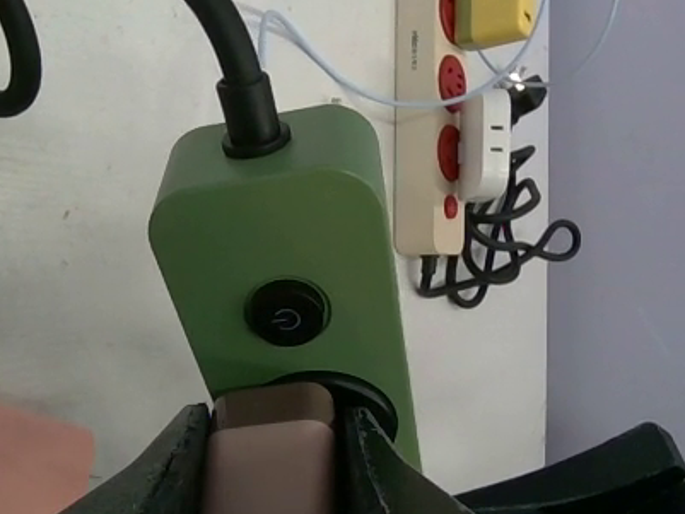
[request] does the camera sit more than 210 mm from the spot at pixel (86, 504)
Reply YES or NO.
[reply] NO
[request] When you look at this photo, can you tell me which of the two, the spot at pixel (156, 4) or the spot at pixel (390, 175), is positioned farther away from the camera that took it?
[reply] The spot at pixel (390, 175), by depth.
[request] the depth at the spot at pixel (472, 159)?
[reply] The spot at pixel (472, 159) sits about 410 mm away.
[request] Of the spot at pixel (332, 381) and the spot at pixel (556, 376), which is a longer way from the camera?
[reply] I'd go with the spot at pixel (556, 376).
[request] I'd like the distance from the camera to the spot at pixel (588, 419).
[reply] Depth: 729 mm.
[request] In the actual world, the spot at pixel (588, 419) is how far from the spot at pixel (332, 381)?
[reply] It's about 667 mm.
